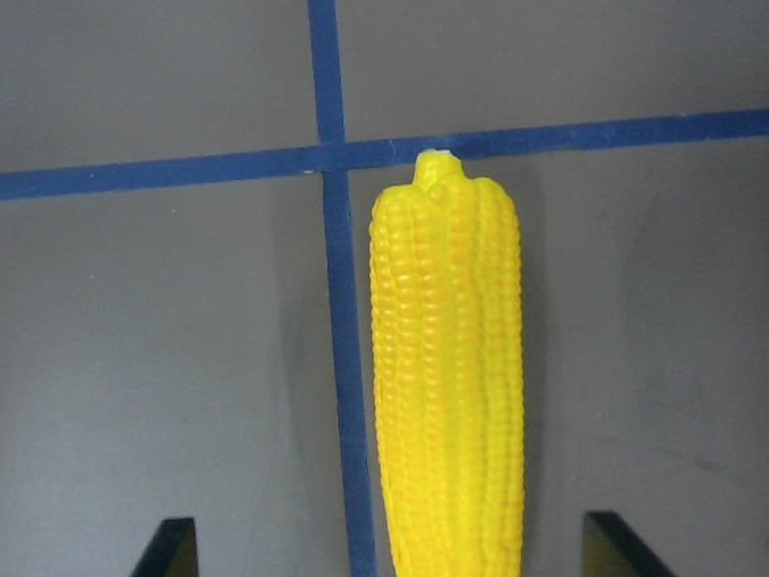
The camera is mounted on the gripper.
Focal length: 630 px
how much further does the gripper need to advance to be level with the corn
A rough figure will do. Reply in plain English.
About 33 mm, forward only.
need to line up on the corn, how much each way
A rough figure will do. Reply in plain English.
Move 20 mm right and 31 mm up.
